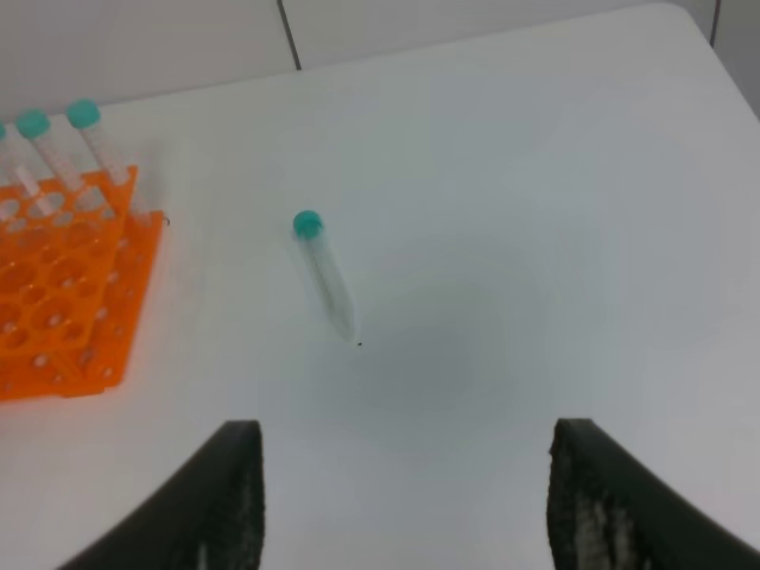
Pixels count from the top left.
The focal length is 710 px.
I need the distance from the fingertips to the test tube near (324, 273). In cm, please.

39.5

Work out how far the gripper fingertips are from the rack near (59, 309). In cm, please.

40.9

